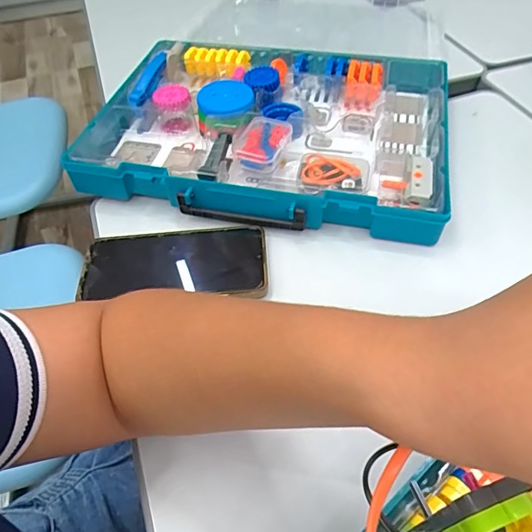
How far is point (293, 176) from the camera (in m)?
0.448
